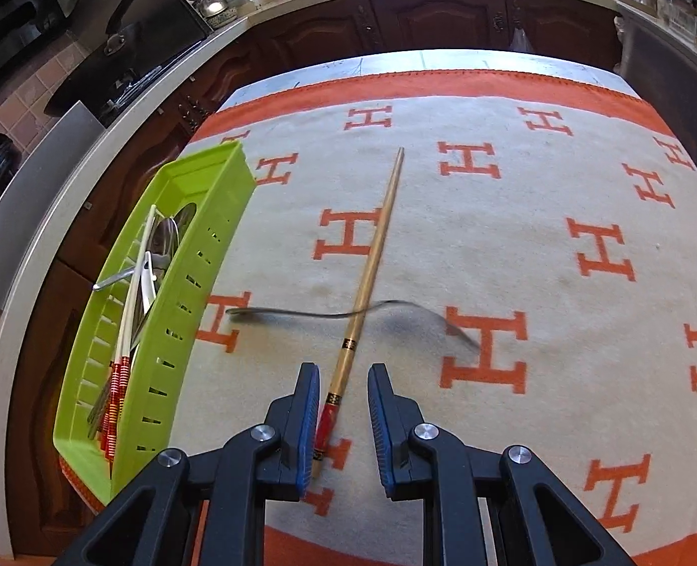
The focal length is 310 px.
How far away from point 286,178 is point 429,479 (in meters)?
0.255

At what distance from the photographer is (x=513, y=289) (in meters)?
0.159

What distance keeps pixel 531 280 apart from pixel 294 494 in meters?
0.163

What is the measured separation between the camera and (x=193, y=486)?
0.193ft

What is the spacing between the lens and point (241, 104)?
0.394 meters

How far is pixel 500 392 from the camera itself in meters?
0.135

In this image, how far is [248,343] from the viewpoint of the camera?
18.9 centimetres

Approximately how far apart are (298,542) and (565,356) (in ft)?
0.577

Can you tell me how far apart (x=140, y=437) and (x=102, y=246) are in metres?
0.380

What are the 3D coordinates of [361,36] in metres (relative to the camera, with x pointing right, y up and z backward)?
(0.041, 0.706, -0.671)

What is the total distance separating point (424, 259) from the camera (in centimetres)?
18.4

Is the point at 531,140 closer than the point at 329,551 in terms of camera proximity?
No

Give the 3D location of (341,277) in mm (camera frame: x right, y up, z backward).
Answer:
(-4, 4, -194)

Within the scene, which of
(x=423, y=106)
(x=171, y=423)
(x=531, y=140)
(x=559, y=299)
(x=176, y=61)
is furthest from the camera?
(x=176, y=61)

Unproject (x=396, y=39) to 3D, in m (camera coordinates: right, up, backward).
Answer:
(0.140, 0.693, -0.664)

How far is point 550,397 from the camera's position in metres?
0.125

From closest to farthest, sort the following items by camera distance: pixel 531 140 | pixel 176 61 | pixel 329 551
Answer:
1. pixel 329 551
2. pixel 531 140
3. pixel 176 61

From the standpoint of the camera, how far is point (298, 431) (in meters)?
0.079

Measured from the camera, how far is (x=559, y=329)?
0.458ft

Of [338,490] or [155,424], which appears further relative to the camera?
[155,424]

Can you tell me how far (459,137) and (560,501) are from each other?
0.259 m

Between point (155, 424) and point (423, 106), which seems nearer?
point (155, 424)

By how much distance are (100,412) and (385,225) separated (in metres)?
0.285
